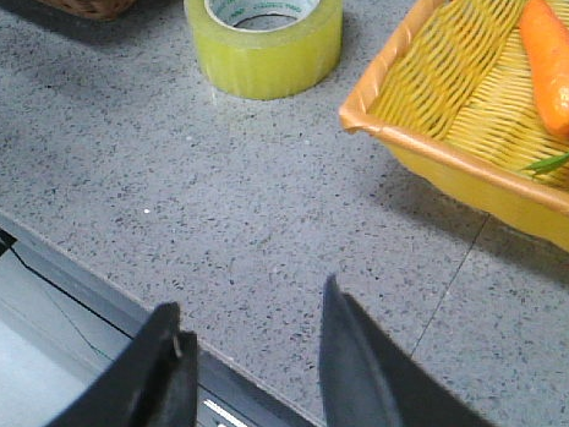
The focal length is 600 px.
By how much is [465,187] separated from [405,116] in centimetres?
5.7

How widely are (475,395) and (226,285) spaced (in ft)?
0.453

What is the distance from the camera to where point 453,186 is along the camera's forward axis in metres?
0.317

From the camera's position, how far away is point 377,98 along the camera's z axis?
0.314 metres

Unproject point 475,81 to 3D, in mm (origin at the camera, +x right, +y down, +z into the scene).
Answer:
(122, -85, 394)

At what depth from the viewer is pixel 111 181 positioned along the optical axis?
1.279 feet

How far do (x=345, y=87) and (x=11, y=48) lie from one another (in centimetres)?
27.1

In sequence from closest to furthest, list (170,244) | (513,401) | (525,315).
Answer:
(513,401)
(525,315)
(170,244)

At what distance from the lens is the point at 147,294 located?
1.126 feet

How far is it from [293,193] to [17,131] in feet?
0.675

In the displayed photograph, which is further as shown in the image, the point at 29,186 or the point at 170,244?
the point at 29,186

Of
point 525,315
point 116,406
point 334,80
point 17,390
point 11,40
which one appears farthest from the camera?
point 17,390

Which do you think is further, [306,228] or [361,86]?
[306,228]

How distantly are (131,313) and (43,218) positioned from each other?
85mm

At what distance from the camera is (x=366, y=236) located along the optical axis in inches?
14.05

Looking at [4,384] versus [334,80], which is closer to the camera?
[334,80]

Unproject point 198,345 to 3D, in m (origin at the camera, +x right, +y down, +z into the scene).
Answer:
(-0.046, 0.071, 0.326)

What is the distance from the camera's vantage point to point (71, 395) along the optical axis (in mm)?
1226

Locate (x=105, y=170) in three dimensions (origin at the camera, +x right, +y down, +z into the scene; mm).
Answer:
(-119, -29, 395)

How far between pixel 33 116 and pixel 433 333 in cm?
30.9

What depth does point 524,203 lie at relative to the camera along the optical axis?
0.932ft

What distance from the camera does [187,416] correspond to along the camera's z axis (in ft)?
0.343

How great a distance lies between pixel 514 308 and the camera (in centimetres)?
32.9
